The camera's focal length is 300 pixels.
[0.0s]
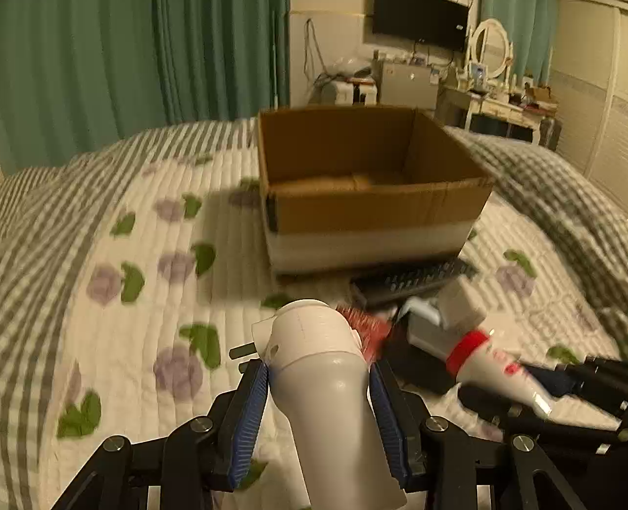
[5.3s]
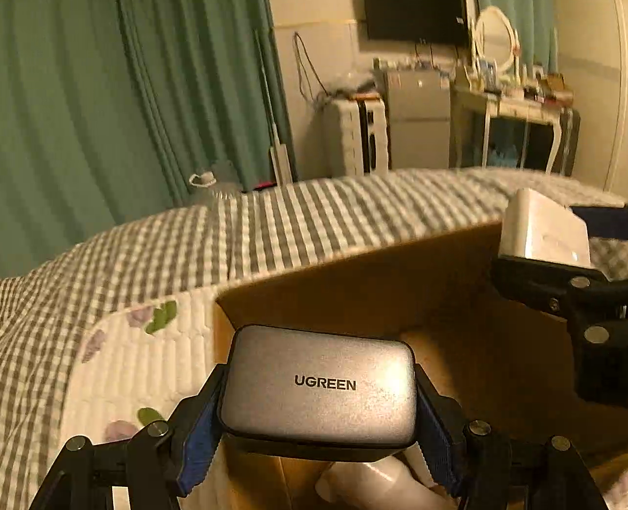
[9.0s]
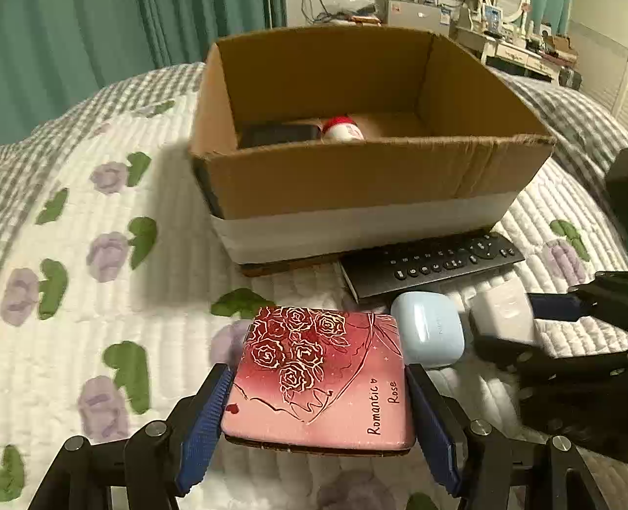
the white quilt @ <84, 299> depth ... 16 centimetres
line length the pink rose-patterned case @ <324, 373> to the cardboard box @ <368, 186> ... 9 centimetres
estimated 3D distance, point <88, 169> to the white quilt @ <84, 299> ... 15 centimetres
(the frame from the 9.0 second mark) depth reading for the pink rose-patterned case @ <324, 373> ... 10 centimetres
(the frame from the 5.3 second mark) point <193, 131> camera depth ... 175 centimetres
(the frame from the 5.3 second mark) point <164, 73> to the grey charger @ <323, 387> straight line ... 208 centimetres
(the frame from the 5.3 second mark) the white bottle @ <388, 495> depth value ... 12 centimetres
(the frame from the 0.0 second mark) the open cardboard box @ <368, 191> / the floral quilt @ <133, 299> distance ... 21 centimetres
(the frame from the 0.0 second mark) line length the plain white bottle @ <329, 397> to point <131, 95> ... 181 centimetres
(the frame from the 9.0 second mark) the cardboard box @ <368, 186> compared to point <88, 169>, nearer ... The cardboard box @ <368, 186>
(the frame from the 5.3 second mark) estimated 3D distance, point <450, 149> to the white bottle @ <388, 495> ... 212 centimetres
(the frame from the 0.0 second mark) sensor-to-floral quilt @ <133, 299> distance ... 23 centimetres
